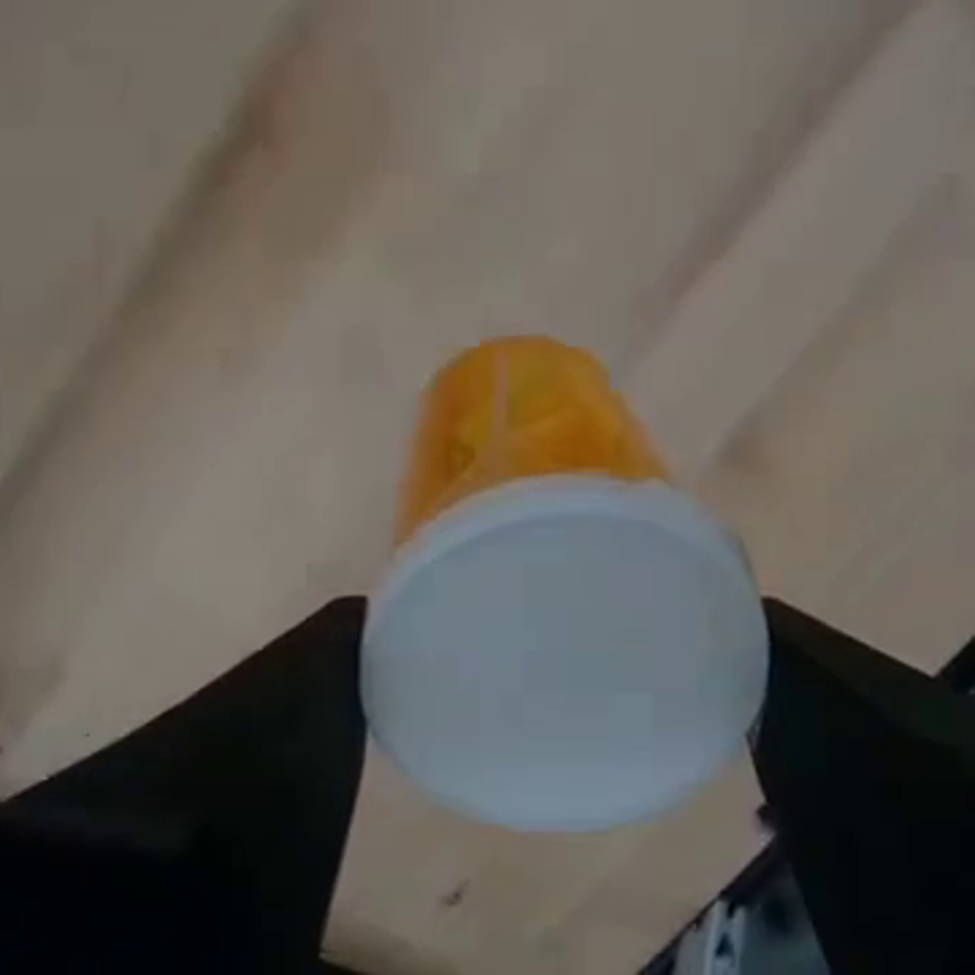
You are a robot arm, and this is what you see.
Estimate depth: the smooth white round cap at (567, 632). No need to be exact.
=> 0.09 m
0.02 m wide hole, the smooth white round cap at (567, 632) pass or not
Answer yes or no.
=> no
